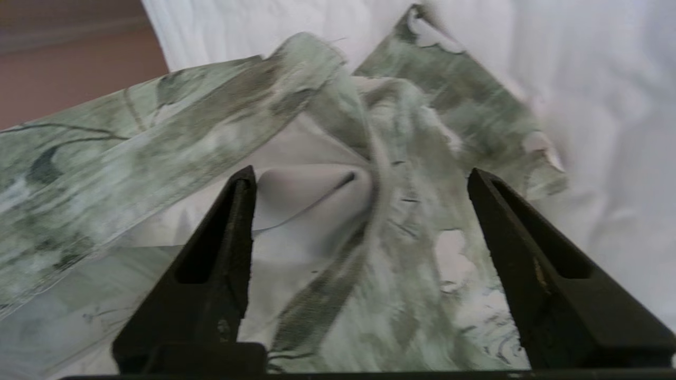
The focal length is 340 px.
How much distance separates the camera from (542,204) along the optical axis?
0.768ft

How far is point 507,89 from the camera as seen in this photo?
216 mm

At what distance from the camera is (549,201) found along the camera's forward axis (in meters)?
0.23

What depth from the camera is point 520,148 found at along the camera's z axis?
218mm

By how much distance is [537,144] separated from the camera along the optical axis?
21.4 centimetres
